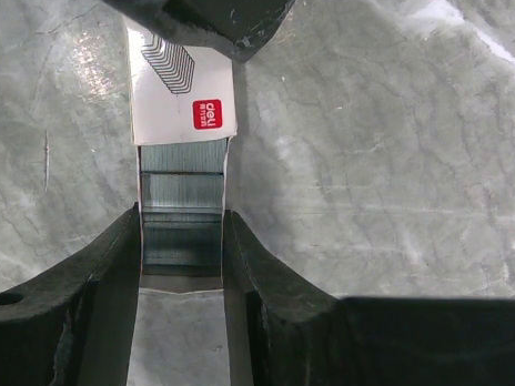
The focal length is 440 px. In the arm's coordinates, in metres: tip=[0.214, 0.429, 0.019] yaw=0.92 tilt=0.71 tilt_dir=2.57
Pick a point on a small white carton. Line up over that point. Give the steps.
Small white carton: pixel (183, 99)
Where the gripper would land: (181, 222)
Error right in the picture ≈ 0.002 m
Error up in the picture ≈ 0.042 m
Picture right, in the arm's axes = (cos(yaw), sin(yaw)) = (cos(0.92), sin(0.92)) = (0.606, 0.796)
Picture up, in the arm's axes = (-sin(yaw), cos(yaw)) = (-0.796, 0.606)
Move = error right × picture right + error up × picture up = 0.002 × (0.606, 0.796) + 0.042 × (-0.796, 0.606) = (-0.032, 0.027) m
Target = tip + move = (0.214, 0.429) + (-0.032, 0.027) = (0.182, 0.456) m
Distance to move = √((-0.032)² + 0.027²) = 0.042 m
Already lined up (within 0.02 m)? 0.042 ≥ 0.02, so no
